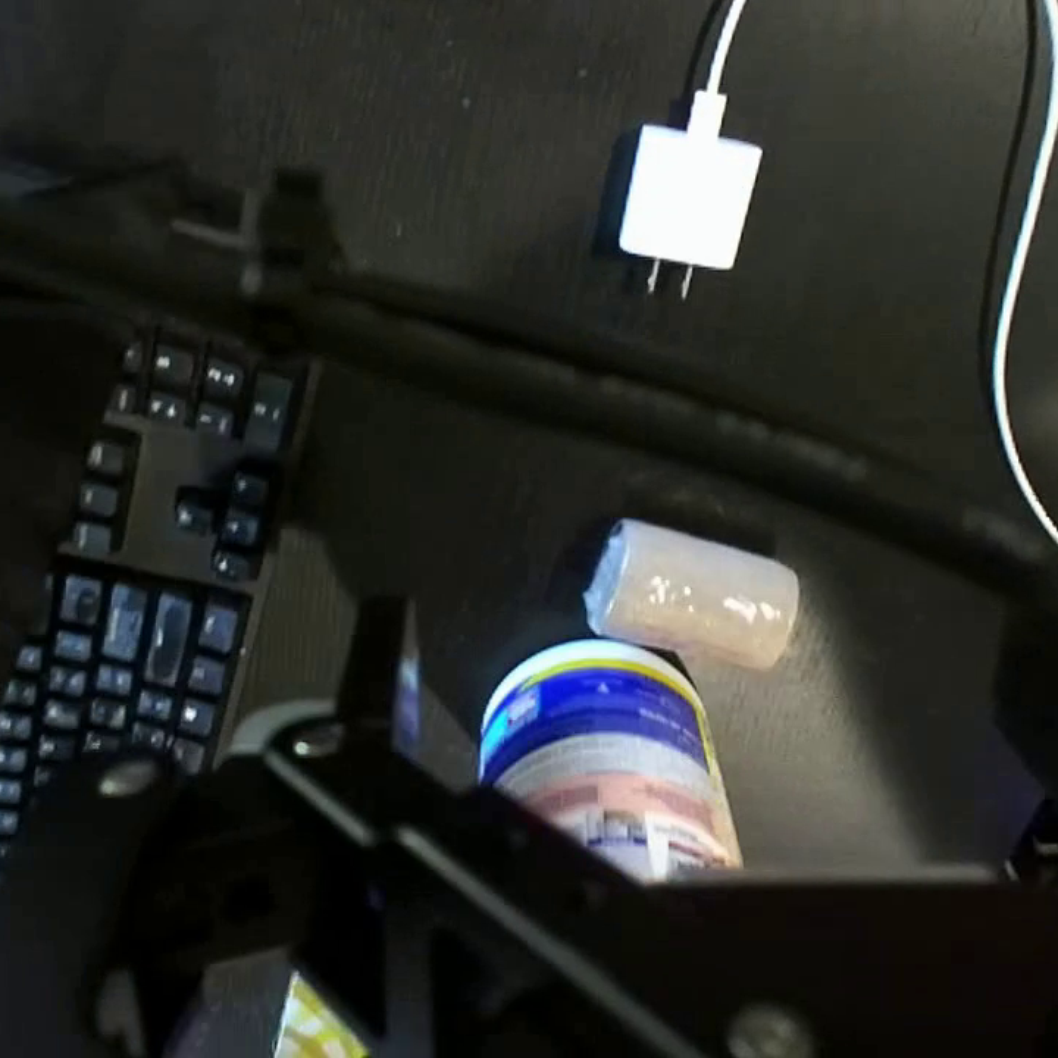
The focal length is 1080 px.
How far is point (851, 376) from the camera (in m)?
0.437
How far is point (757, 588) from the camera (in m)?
0.440
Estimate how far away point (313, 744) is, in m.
0.114
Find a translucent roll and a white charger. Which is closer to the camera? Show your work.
Translucent roll: at (695, 592), depth ~ 43.6 cm
White charger: at (689, 194), depth ~ 39.2 cm
Comparison: 39.2 < 43.6
Closer to the camera: white charger
